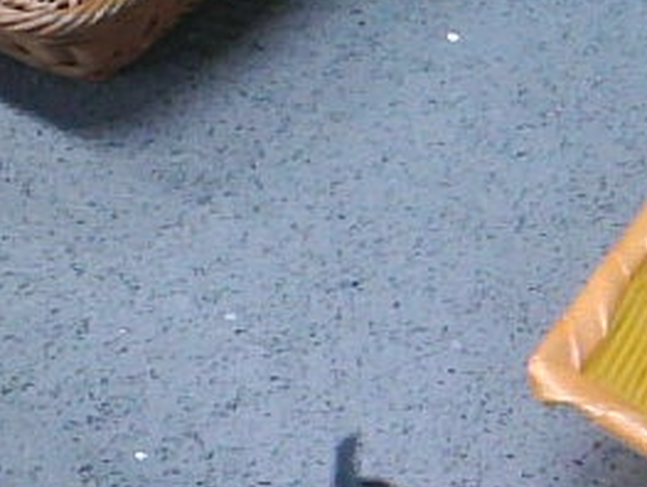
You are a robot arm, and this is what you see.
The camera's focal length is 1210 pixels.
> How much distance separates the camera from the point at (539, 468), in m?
0.383 meters.
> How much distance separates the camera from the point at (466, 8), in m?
0.543 meters.
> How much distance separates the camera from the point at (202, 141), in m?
0.492 meters.
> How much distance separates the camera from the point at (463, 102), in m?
0.502 meters.
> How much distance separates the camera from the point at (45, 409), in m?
0.405 meters.
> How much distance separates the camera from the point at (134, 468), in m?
0.388 meters.
